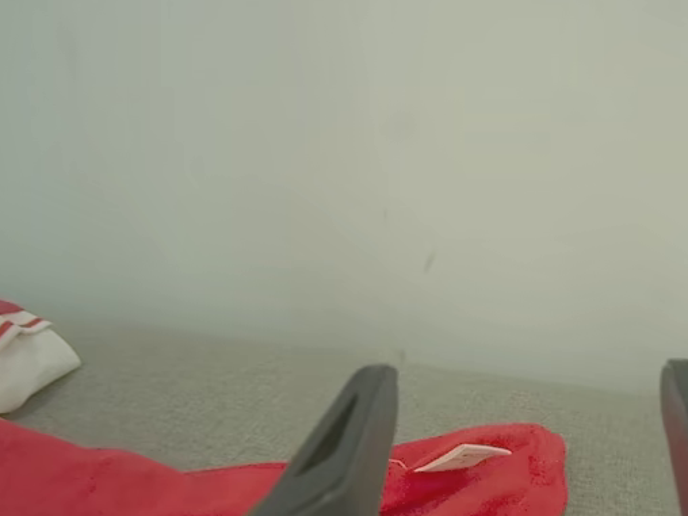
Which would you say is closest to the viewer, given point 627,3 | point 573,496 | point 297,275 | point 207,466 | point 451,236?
point 573,496

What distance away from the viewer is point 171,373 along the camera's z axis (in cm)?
43.9

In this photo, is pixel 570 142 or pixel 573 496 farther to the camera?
pixel 570 142

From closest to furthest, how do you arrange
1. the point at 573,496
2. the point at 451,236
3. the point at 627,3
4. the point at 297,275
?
the point at 573,496
the point at 627,3
the point at 451,236
the point at 297,275

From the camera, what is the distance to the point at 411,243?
1.669 feet

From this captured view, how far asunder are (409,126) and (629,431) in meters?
0.26

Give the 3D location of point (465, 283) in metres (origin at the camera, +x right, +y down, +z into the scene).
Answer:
(0.089, 0.017, 0.501)

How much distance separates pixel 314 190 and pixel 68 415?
8.76 inches

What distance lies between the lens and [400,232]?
50.9cm

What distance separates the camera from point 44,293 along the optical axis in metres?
0.69

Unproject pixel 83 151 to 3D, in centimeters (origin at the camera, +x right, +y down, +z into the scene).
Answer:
(-18.9, -7.8, 60.9)

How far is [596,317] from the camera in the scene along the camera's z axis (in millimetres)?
462

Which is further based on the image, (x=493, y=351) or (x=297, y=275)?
(x=297, y=275)

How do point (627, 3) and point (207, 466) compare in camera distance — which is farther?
point (627, 3)

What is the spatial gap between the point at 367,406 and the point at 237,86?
45.6 centimetres

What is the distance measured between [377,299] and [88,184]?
0.810ft

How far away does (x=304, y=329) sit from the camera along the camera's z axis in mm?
582

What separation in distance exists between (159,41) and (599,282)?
34.8 cm

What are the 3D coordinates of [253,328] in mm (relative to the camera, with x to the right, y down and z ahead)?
(-71, 60, 604)

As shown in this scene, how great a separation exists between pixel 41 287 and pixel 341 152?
1.094 feet

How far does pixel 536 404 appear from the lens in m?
0.36

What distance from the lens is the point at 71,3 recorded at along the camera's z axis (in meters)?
0.56

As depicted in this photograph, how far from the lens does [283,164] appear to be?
0.53 metres
